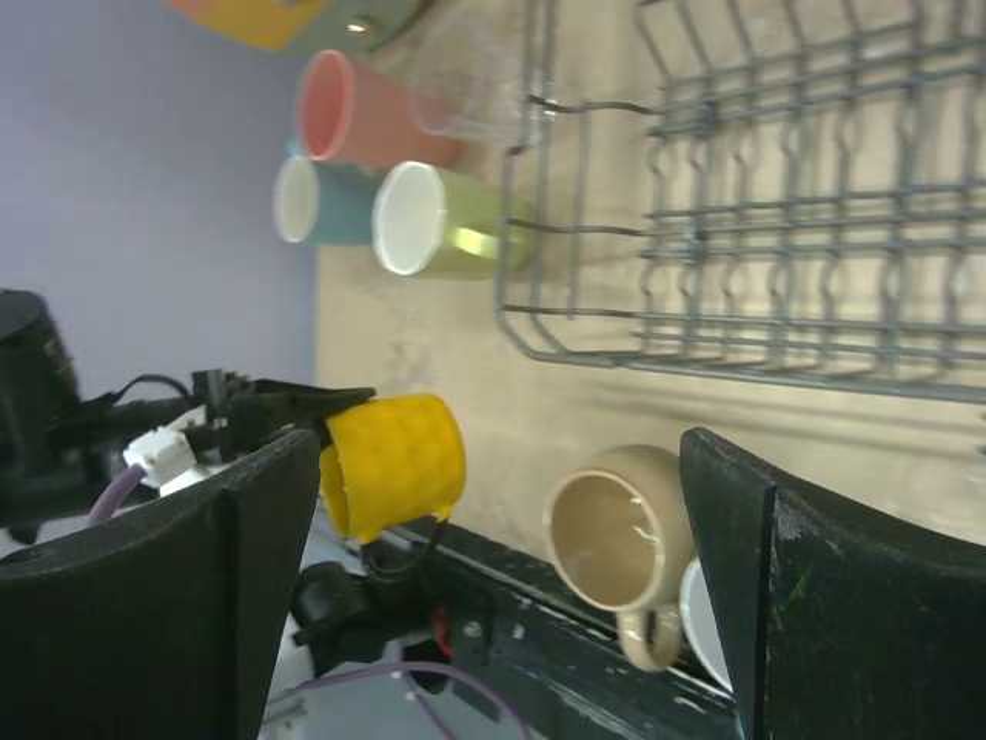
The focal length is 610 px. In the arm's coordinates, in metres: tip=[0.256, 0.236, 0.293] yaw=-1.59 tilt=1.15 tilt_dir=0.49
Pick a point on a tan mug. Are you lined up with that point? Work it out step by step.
Tan mug: pixel (618, 540)
Where the gripper would land, going straight down: (863, 415)
Error right in the image ~ -0.138 m
Error up in the image ~ -0.086 m
Image right, in the arm's axes = (cos(yaw), sin(yaw)) = (cos(-1.59), sin(-1.59)) = (-0.019, -1.000)
Image up, in the arm's axes = (-sin(yaw), cos(yaw)) = (1.000, -0.019)
Move = error right * image right + error up * image up = -0.138 * (-0.019, -1.000) + (-0.086) * (1.000, -0.019) = (-0.083, 0.140) m
New position = tip + move = (0.256, 0.236) + (-0.083, 0.140) = (0.173, 0.376) m
Distance to move = sqrt((-0.083)**2 + 0.140**2) = 0.163 m
Lined up (within 0.02 m)? 0.163 >= 0.02, so no
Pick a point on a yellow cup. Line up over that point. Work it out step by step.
Yellow cup: pixel (393, 464)
Where the gripper would land, going straight down: (863, 415)
Error right in the image ~ -0.211 m
Error up in the image ~ -0.030 m
Image right, in the arm's axes = (cos(yaw), sin(yaw)) = (cos(-1.59), sin(-1.59)) = (-0.019, -1.000)
Image up, in the arm's axes = (-sin(yaw), cos(yaw)) = (1.000, -0.019)
Move = error right * image right + error up * image up = -0.211 * (-0.019, -1.000) + (-0.030) * (1.000, -0.019) = (-0.026, 0.212) m
New position = tip + move = (0.256, 0.236) + (-0.026, 0.212) = (0.230, 0.448) m
Distance to move = sqrt((-0.026)**2 + 0.212**2) = 0.214 m
Lined up to begin with (within 0.02 m)? 0.214 >= 0.02, so no
